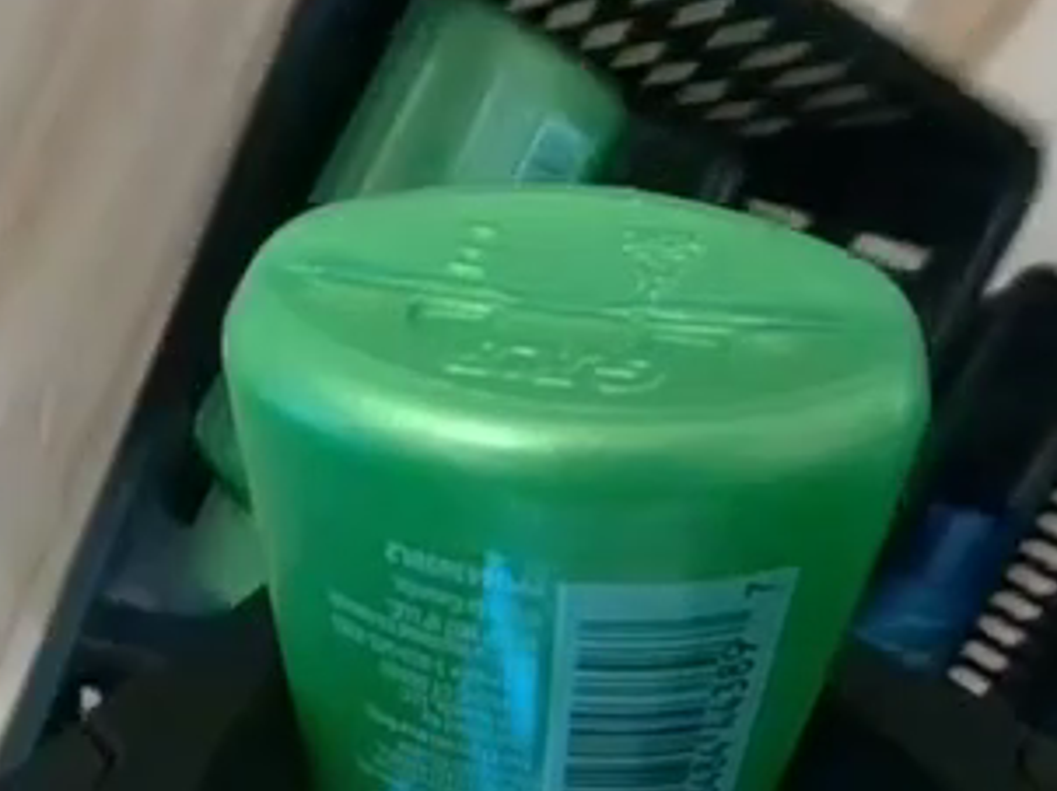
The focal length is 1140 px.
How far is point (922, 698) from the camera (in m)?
0.077
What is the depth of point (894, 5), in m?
0.212
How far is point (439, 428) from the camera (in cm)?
6.1
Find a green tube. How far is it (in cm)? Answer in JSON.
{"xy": [572, 582], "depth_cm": 6.4}
